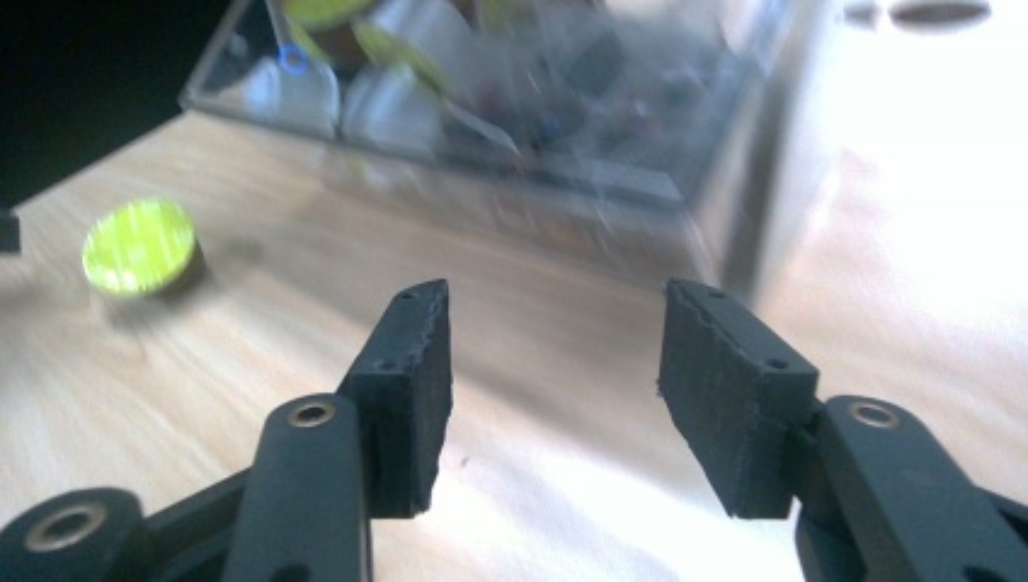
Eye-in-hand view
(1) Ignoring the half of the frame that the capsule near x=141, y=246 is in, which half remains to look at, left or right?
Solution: Right.
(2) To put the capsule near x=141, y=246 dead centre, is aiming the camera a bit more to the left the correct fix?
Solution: Yes.
